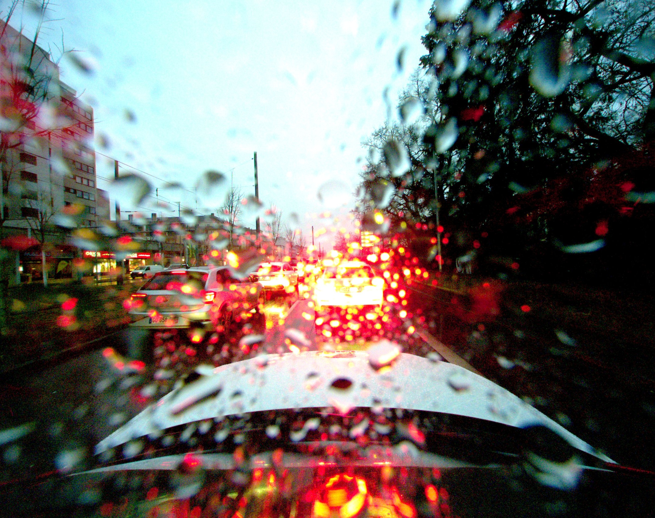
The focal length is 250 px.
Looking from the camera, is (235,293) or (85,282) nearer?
(235,293)

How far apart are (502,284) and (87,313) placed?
1173 cm

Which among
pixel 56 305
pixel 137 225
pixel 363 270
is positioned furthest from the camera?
pixel 137 225

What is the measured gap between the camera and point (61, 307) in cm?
848

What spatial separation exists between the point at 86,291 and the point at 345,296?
57.0 ft

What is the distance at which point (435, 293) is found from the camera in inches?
376

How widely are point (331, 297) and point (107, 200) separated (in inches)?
3221

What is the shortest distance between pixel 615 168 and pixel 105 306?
15.4 metres

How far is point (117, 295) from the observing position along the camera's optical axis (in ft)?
38.1

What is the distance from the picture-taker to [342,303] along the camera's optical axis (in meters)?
5.92

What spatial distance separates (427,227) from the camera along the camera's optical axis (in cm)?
1620

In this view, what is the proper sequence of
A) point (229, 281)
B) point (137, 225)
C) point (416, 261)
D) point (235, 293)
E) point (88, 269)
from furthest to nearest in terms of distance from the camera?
point (88, 269), point (137, 225), point (416, 261), point (235, 293), point (229, 281)

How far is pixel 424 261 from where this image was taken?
1692 centimetres

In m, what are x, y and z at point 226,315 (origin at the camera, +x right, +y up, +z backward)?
(-2.15, -1.15, -5.00)

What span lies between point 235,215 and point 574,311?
48.3 feet

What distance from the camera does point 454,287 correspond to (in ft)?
30.9

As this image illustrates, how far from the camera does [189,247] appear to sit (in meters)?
62.8

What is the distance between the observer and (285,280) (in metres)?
10.9

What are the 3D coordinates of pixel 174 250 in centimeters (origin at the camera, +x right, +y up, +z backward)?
(-3597, 152, -5596)

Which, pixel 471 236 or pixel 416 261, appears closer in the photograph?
pixel 471 236

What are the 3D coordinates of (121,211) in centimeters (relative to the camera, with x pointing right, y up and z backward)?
(-1689, 361, -1966)

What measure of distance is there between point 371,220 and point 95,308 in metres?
27.2

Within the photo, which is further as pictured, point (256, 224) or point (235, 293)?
point (256, 224)
